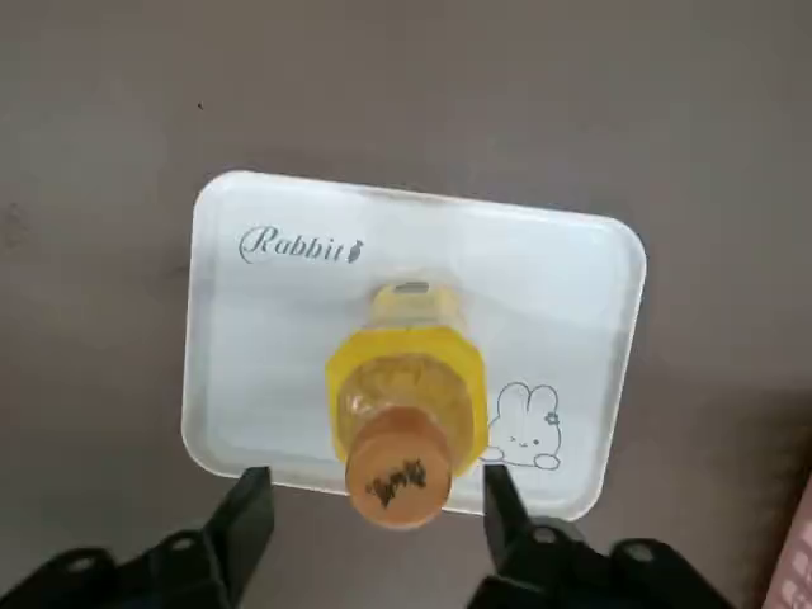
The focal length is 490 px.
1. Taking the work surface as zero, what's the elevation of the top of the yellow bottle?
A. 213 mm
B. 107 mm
A.
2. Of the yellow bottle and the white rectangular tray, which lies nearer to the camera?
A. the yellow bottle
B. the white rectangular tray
A.
